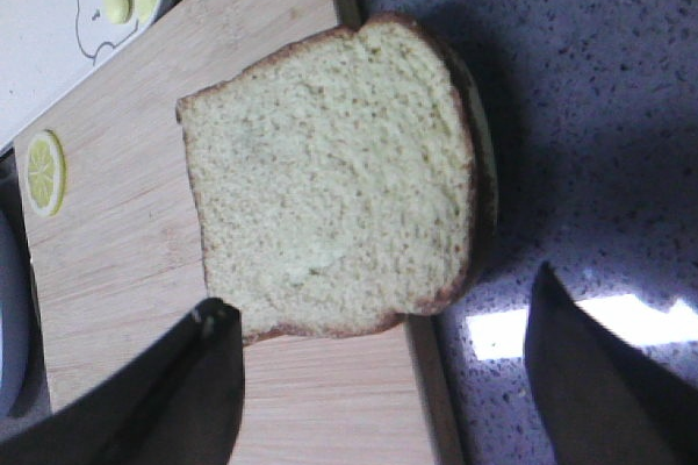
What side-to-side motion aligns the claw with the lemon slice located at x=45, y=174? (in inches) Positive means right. -8.8
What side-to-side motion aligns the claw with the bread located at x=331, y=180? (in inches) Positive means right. -0.7
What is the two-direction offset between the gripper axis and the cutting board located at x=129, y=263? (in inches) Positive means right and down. -5.6, 3.6
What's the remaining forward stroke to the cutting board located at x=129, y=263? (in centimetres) 19.6
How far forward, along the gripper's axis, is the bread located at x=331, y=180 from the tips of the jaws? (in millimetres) 96
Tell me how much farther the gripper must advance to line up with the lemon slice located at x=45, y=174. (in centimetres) 26.8
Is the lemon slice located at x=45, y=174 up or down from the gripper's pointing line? down
